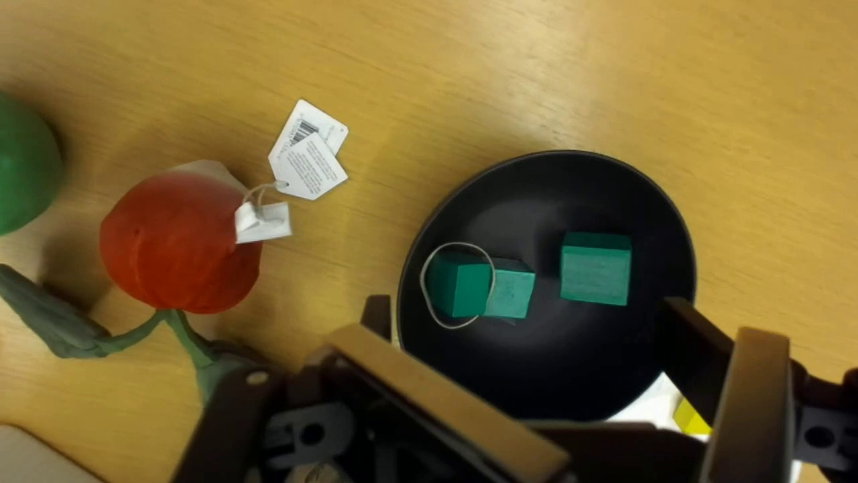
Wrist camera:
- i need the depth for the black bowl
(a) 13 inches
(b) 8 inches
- a
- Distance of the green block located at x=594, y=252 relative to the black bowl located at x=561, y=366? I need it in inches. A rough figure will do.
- 3 inches
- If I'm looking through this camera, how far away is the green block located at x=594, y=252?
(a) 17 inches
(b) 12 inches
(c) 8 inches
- b
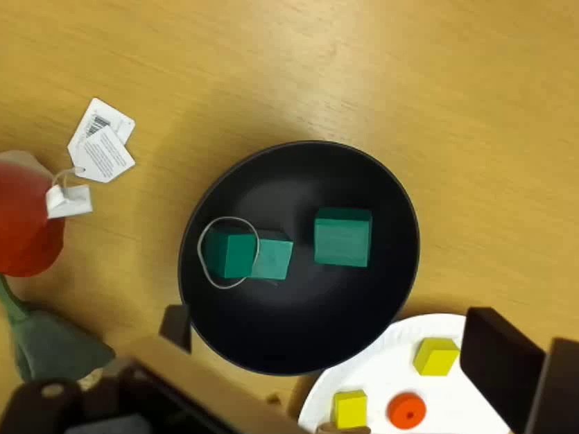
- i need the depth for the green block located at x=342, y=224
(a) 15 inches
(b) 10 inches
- a
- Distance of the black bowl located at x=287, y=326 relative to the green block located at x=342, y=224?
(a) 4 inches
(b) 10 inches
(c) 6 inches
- a
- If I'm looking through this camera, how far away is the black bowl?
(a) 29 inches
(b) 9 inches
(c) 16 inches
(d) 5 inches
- c
